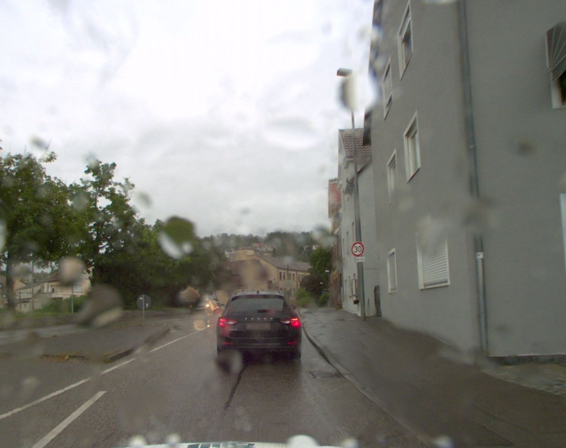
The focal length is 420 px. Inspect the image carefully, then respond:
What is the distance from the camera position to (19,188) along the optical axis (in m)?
16.6

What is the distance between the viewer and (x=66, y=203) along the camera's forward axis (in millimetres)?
21030

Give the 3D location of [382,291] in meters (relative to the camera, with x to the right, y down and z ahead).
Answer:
(3.56, 2.55, 16.28)

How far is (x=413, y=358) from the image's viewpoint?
8065 mm

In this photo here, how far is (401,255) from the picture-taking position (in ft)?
41.7

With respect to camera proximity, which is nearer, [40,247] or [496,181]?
[496,181]

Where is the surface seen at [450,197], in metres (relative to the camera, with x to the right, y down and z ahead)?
(2.99, -0.42, 8.51)

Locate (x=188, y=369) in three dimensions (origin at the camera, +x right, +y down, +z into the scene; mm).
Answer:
(-1753, 2605, 7199)

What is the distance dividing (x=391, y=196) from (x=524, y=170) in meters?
6.32

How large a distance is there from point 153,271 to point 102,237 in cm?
597

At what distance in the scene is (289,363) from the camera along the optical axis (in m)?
7.62

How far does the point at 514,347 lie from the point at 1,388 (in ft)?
26.7

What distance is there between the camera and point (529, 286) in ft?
24.9

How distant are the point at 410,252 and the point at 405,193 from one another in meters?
1.62

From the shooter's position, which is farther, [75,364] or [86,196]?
[86,196]

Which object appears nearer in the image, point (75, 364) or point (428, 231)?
point (75, 364)

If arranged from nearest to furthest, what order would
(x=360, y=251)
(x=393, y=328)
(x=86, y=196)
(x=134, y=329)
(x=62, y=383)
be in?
(x=62, y=383) < (x=393, y=328) < (x=134, y=329) < (x=360, y=251) < (x=86, y=196)

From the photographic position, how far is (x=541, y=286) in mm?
7586

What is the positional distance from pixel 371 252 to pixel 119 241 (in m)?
15.7

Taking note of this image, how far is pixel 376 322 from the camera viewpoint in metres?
14.8

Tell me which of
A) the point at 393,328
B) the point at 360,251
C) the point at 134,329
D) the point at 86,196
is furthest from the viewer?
the point at 86,196

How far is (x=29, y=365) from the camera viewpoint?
7196 millimetres

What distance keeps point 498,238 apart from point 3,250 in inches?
680
